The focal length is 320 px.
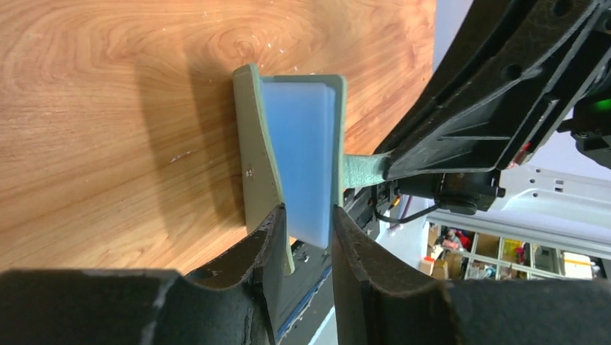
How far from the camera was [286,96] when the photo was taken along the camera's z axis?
0.558 feet

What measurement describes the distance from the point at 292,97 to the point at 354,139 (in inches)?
8.27

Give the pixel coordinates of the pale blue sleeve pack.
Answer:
(302, 149)

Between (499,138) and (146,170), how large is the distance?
0.192 m

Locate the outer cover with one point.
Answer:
[253,157]

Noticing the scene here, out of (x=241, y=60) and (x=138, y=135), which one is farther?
(x=241, y=60)

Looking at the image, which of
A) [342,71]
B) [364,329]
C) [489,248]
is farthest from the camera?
[489,248]

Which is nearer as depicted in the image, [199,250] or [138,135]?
[138,135]

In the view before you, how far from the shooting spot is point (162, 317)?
0.103 ft

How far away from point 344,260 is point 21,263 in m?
0.122

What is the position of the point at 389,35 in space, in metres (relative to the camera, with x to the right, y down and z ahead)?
(0.111, -0.180, 0.419)

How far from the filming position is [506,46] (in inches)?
6.21

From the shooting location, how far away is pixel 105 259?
0.484 feet

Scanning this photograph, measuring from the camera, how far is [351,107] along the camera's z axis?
0.351 metres

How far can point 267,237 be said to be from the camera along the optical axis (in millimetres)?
102

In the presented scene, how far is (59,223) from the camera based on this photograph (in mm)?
130

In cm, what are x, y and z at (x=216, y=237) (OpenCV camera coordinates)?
(-5.7, 4.2, 20.6)

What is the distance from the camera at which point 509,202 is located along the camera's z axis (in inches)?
16.44

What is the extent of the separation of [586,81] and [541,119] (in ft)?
0.085
